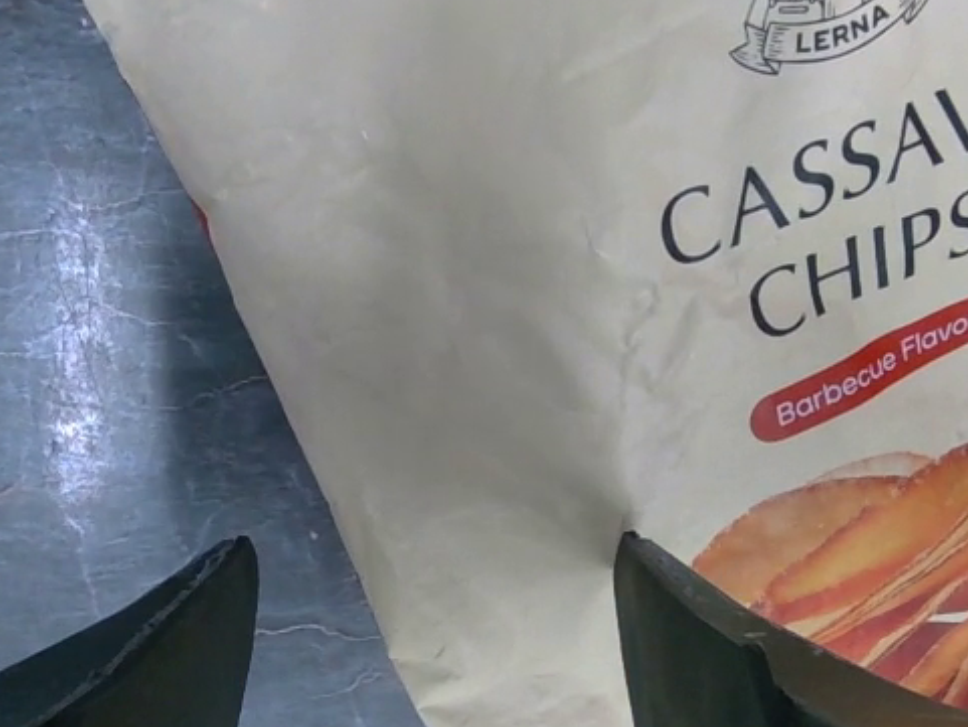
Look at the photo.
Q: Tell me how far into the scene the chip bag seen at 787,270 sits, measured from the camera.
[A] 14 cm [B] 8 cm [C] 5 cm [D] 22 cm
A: A
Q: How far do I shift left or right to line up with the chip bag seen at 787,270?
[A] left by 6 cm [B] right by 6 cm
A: B
